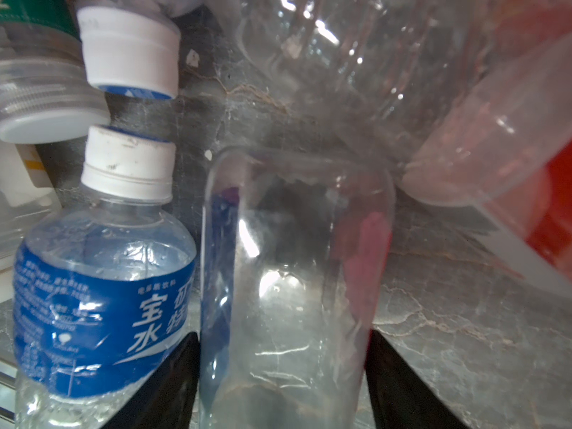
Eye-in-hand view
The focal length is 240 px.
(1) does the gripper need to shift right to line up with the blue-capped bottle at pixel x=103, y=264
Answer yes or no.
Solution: no
